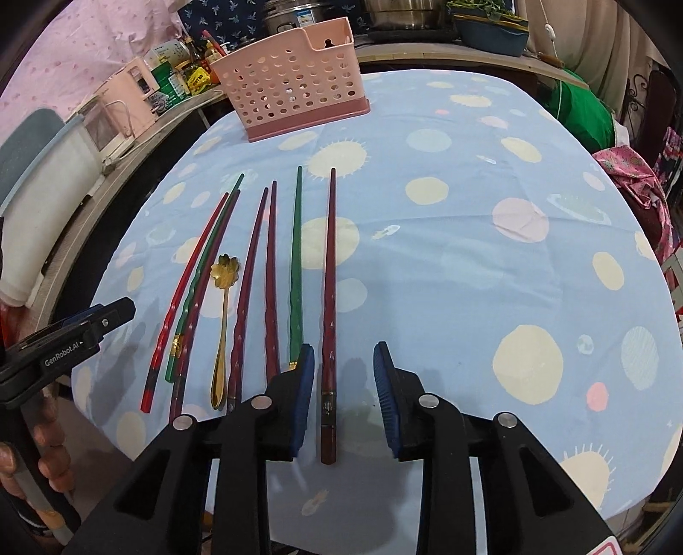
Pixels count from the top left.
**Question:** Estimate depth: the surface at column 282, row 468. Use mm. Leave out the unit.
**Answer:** 118

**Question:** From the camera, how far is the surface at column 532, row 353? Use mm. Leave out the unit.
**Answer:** 118

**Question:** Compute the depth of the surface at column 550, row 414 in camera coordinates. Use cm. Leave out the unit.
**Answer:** 9.8

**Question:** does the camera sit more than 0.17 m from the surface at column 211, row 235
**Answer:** Yep.

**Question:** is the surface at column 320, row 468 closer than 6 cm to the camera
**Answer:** Nope.

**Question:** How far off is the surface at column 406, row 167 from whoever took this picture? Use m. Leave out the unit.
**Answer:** 0.216

